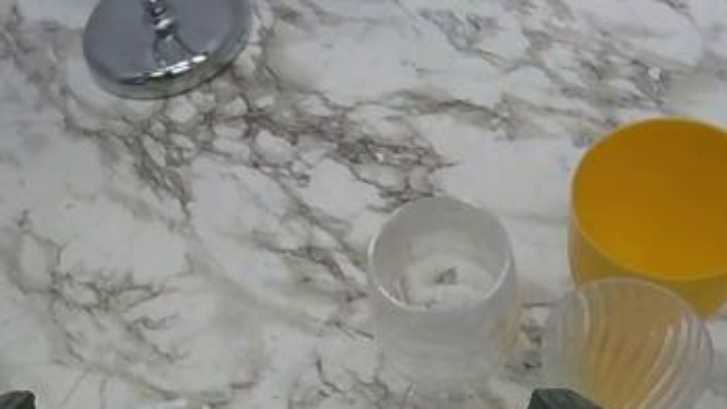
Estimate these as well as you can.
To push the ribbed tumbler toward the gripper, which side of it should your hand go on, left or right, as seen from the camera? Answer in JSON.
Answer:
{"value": "right"}
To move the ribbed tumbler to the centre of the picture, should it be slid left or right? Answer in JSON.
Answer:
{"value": "left"}
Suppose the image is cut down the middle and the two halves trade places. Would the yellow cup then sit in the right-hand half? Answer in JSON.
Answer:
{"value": "no"}
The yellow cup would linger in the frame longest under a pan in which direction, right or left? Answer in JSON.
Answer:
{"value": "right"}
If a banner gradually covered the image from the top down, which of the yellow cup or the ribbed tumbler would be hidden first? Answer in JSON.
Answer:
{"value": "the yellow cup"}
